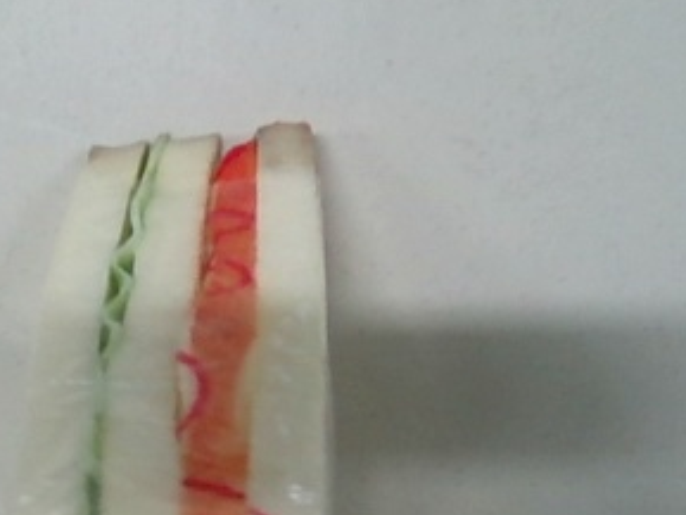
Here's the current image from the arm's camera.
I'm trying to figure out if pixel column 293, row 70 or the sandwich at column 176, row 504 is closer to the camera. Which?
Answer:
The nearer one is the sandwich at column 176, row 504.
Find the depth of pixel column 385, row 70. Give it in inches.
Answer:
About 7.6 in.
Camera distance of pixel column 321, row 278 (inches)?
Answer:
Its depth is about 6.0 in.
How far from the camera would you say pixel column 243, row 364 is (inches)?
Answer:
Roughly 5.5 in.
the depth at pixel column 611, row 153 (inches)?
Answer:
Estimated at 7.8 in.
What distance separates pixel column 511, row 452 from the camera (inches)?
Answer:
Around 7.9 in.
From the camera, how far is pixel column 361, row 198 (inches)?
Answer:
It's roughly 7.7 in from the lens.
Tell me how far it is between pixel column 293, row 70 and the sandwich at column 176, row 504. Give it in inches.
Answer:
They're about 3.9 in apart.
